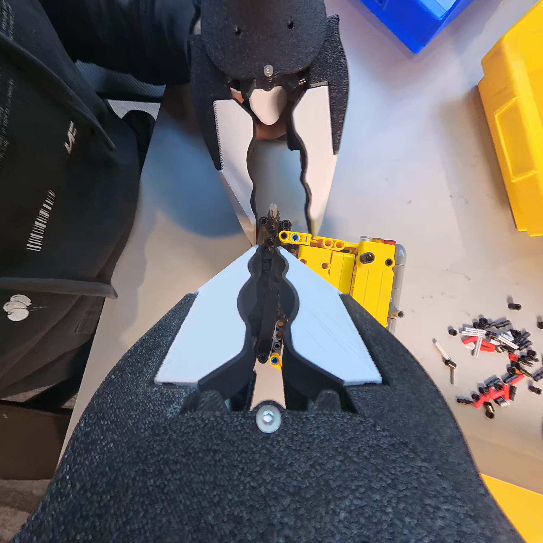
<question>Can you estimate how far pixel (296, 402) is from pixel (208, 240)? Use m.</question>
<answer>0.207</answer>
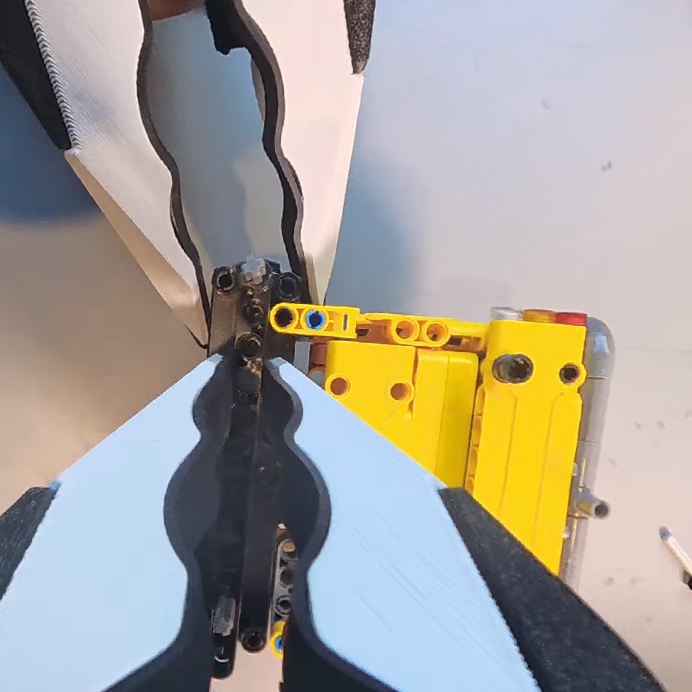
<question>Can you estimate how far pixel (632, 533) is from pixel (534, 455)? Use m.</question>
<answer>0.166</answer>
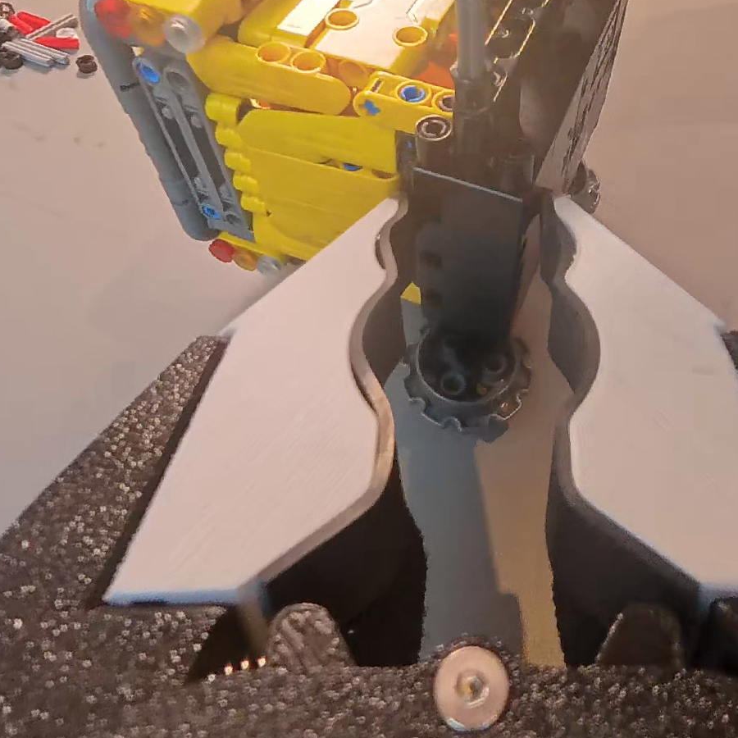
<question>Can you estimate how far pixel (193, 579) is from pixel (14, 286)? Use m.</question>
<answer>0.199</answer>
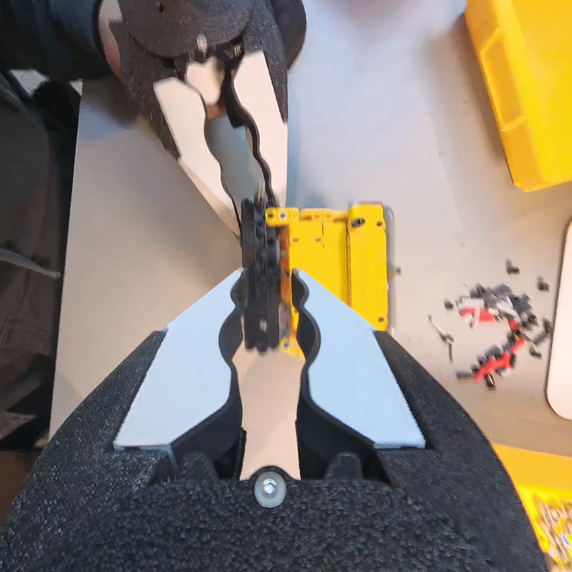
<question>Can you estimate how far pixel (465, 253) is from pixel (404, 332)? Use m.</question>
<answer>0.105</answer>
